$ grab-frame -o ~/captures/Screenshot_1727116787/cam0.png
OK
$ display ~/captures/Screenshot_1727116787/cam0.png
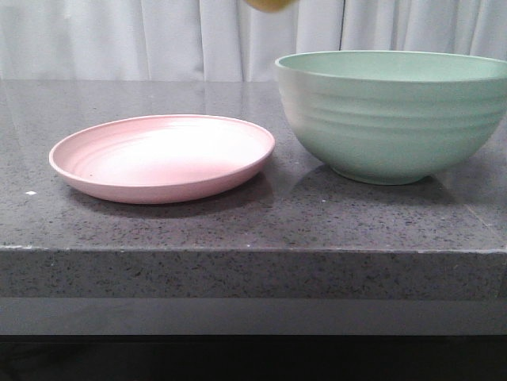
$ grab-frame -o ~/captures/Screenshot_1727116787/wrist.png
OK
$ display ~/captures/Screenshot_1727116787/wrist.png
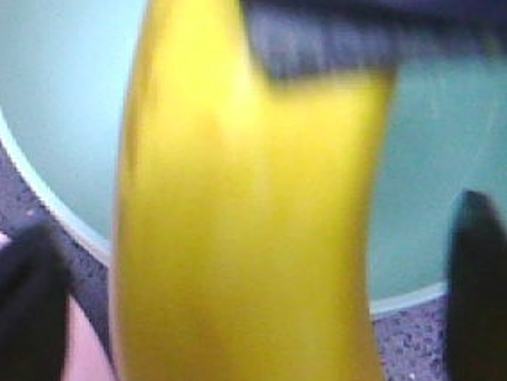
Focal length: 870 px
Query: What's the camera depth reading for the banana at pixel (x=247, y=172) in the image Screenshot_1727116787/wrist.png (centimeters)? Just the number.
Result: 11.4
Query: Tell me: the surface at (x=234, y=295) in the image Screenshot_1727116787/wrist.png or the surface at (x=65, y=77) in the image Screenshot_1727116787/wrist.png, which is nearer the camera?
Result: surface at (x=234, y=295) in the image Screenshot_1727116787/wrist.png
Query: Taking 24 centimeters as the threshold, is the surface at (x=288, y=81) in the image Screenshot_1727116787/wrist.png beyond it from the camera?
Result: No.
